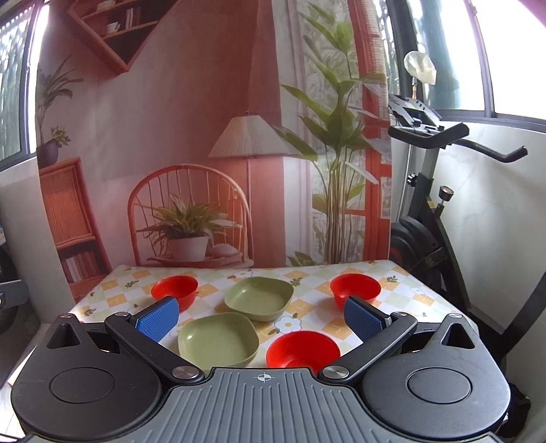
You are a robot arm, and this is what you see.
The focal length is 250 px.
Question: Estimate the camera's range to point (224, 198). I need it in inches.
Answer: 31.0 in

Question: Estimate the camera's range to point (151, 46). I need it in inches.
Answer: 22.0 in

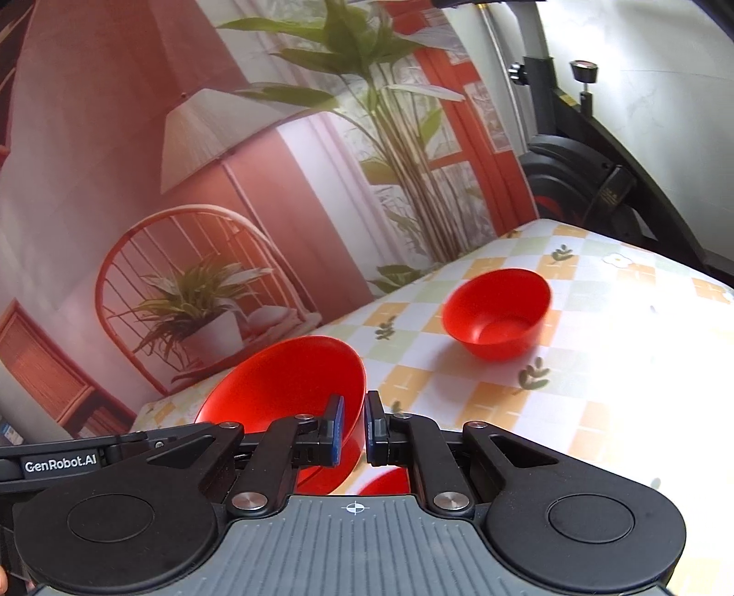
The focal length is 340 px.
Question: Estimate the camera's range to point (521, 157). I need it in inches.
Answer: 26.3 in

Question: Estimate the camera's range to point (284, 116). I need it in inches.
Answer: 19.4 in

